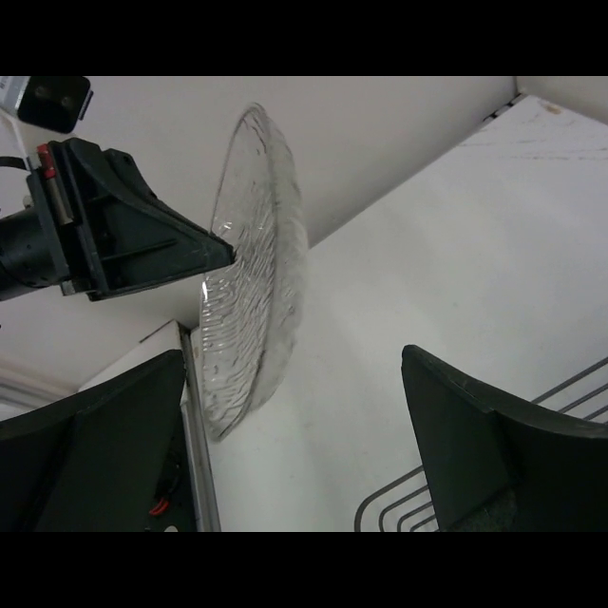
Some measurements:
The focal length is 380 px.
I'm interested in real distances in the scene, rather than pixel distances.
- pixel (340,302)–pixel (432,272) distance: 136 millimeters.
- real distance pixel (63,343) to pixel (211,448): 372 millimeters.
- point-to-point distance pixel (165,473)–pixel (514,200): 600 millimeters.
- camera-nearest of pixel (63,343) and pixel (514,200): Pixel (514,200).
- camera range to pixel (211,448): 541 millimeters.
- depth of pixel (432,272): 502 millimeters.
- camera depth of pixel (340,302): 555 millimeters.
